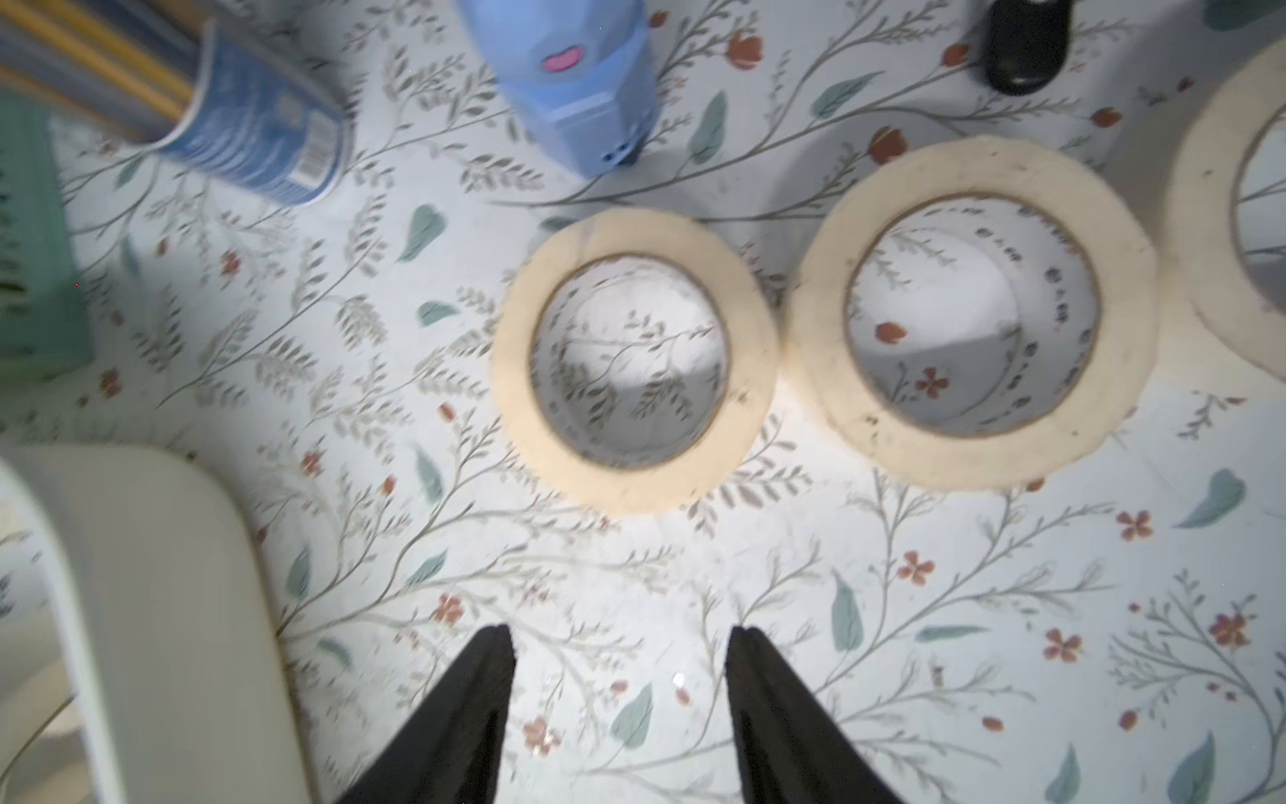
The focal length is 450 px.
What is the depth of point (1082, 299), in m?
0.16
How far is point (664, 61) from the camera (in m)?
0.21
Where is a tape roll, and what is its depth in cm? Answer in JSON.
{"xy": [636, 333], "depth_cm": 21.7}
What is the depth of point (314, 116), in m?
0.22
